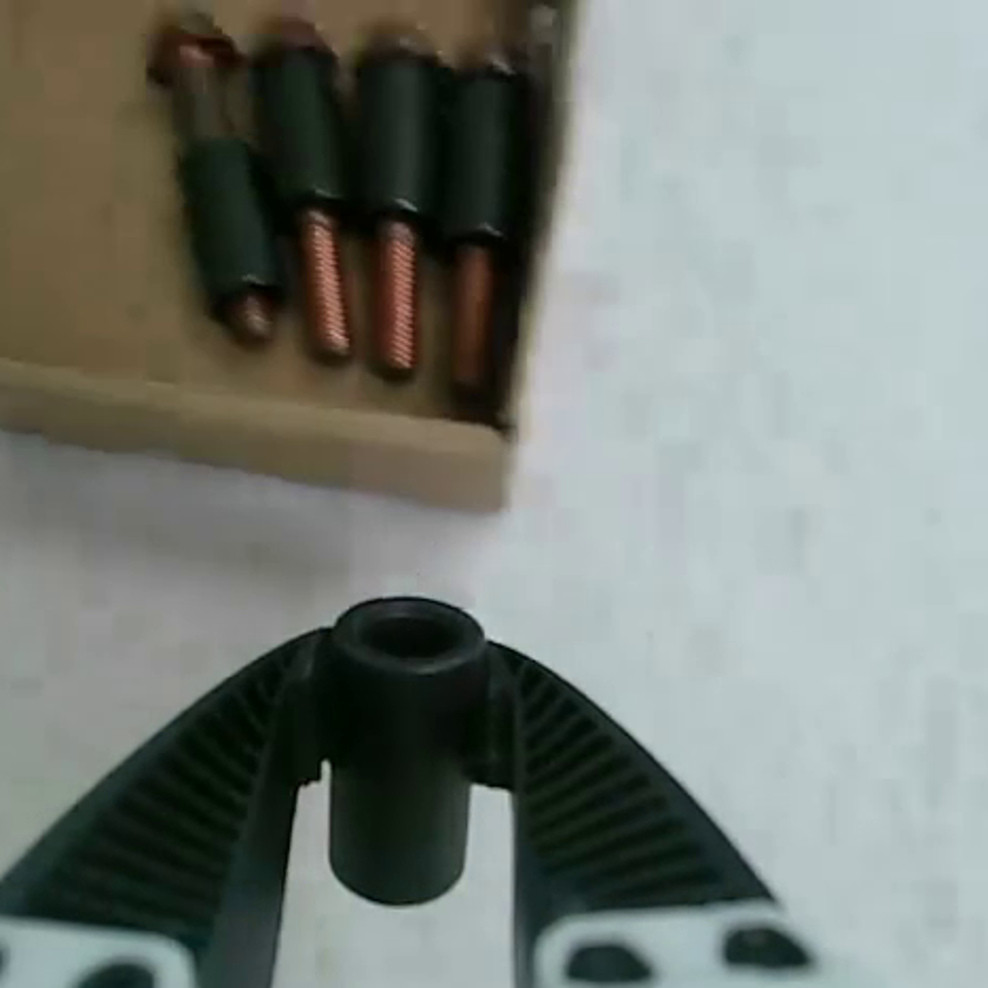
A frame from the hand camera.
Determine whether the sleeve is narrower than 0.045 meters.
yes
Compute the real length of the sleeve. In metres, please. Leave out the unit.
0.040
